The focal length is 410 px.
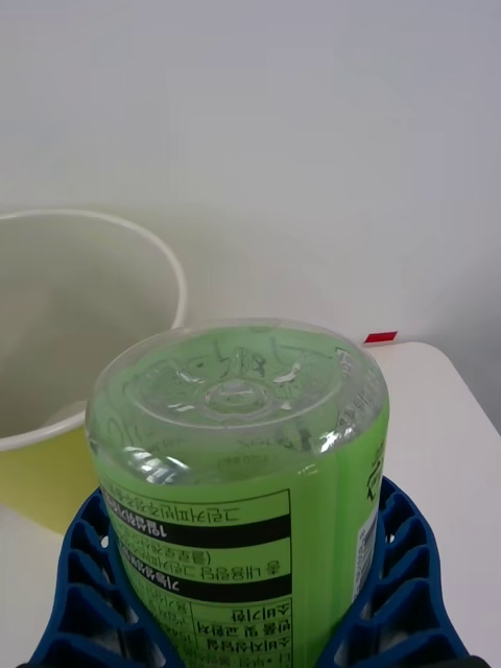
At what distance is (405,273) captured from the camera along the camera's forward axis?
471mm

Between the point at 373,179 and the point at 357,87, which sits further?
the point at 373,179

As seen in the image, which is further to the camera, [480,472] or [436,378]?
[436,378]

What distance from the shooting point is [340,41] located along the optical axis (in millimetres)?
279

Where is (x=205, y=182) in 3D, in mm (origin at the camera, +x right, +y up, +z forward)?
(-34, 127, 337)

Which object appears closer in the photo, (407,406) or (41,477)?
(41,477)

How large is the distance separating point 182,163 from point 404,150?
0.191 m

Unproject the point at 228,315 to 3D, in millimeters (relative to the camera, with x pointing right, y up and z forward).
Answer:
(-20, 24, 464)

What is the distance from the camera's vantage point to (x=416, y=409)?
1.619ft

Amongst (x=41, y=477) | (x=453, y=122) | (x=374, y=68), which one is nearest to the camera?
(x=41, y=477)

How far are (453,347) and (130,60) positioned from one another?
1.823 feet

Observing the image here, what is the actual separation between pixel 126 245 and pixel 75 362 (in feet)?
0.533

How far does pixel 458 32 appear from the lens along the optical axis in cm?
29.0

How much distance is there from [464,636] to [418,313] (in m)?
0.343

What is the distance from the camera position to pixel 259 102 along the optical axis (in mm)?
298

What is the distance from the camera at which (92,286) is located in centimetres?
36.4

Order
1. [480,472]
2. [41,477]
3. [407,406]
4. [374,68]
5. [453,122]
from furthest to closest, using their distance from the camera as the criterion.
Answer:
[407,406] → [480,472] → [453,122] → [374,68] → [41,477]

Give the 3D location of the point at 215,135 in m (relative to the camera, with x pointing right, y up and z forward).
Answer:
(-0.023, 0.153, 0.310)

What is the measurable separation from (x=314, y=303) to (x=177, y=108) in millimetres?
259

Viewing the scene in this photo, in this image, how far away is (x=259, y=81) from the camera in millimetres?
287

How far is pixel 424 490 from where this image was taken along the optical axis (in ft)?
1.396

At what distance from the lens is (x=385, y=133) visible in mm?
336

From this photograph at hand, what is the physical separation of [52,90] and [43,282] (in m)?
0.153
